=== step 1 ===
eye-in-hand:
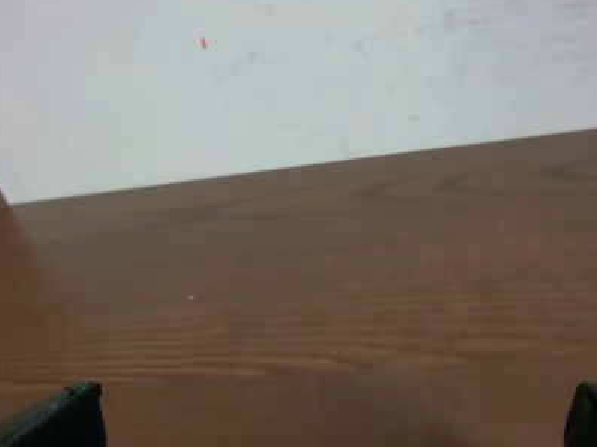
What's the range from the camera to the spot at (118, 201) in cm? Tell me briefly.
The spot at (118, 201) sits about 64.9 centimeters away.

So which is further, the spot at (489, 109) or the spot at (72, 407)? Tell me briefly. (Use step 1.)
The spot at (489, 109) is the more distant one.

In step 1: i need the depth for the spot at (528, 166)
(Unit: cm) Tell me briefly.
Maybe 50.6 centimeters.

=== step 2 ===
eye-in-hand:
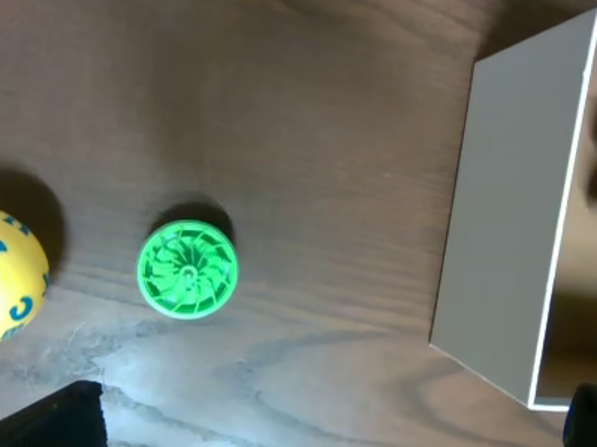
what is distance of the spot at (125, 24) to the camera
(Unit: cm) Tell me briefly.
That's 26.6 centimeters.

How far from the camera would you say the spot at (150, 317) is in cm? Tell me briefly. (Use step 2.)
27.7 centimeters.

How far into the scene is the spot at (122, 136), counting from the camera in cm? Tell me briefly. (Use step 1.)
The camera is 63.9 centimeters from the spot at (122, 136).

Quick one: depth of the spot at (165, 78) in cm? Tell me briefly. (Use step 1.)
I'd say 59.3 centimeters.

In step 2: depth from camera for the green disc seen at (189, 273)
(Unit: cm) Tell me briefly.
Somewhere near 25.4 centimeters.

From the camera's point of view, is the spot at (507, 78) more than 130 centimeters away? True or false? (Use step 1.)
False

